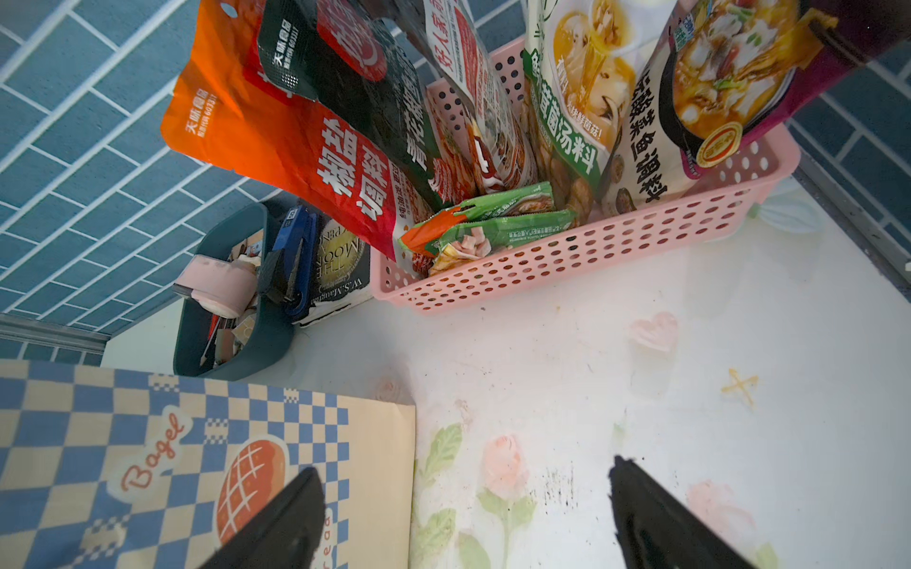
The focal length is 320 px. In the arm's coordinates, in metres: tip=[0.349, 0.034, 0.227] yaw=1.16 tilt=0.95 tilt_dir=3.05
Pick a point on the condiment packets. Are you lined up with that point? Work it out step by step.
Condiment packets: at (276, 133)
Spot straight below the gripper: (563, 460)
Gap right in the image ≈ -0.124 m
Gap up in the image ≈ 0.179 m
Image right, in the arm's axes = (cos(yaw), sin(yaw)) = (cos(1.16), sin(1.16)) = (0.399, 0.917)
Image up, in the arm's axes = (-sin(yaw), cos(yaw)) = (-0.917, 0.399)
Move = gap right × image right + gap up × image up = -0.124 × (0.399, 0.917) + 0.179 × (-0.917, 0.399) = (-0.214, -0.042) m
Target = tip + move = (0.349, 0.034) + (-0.214, -0.042) = (0.135, -0.008) m
Length of the move = √((-0.214)² + (-0.042)²) = 0.218 m
Lined up (within 0.02 m)? 0.218 ≥ 0.02, so no
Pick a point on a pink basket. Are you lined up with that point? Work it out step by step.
Pink basket: at (590, 256)
Spot straight below the gripper: (563, 460)
Gap right in the image ≈ 0.049 m
Gap up in the image ≈ 0.160 m
Image right, in the arm's axes = (cos(yaw), sin(yaw)) = (cos(1.16), sin(1.16)) = (0.399, 0.917)
Image up, in the arm's axes = (-sin(yaw), cos(yaw)) = (-0.917, 0.399)
Move = gap right × image right + gap up × image up = 0.049 × (0.399, 0.917) + 0.160 × (-0.917, 0.399) = (-0.127, 0.109) m
Target = tip + move = (0.349, 0.034) + (-0.127, 0.109) = (0.222, 0.143) m
Length of the move = √((-0.127)² + 0.109²) = 0.167 m
Lined up (within 0.02 m)? 0.167 ≥ 0.02, so no
